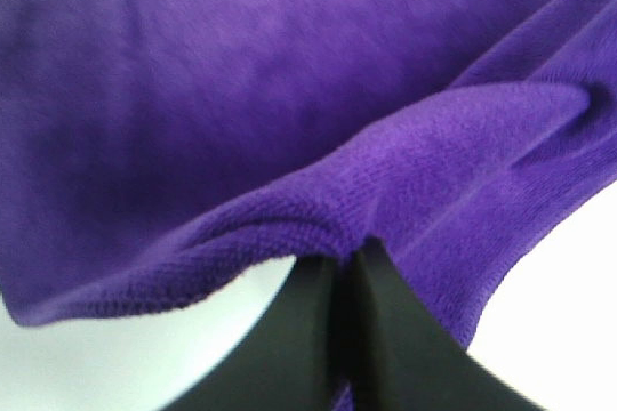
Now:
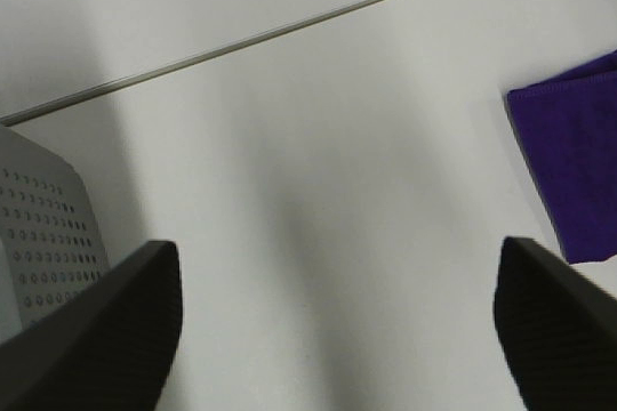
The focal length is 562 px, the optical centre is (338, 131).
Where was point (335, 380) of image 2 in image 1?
out of view
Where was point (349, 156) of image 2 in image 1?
out of view
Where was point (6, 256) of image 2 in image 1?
out of view
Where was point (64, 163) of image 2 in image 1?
out of view
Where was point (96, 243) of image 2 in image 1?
out of view
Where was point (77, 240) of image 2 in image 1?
out of view
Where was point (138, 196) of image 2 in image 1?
out of view
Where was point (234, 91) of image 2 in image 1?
out of view
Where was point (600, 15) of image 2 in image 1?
out of view
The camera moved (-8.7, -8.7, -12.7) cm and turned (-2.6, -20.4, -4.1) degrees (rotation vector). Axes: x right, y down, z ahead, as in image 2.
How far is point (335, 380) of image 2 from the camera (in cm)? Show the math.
In image 1: out of view, so can't triangulate
Estimated depth ≈ 36.4 cm
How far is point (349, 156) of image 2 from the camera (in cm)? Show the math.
In image 1: out of view, so can't triangulate
Estimated depth ≈ 39.9 cm
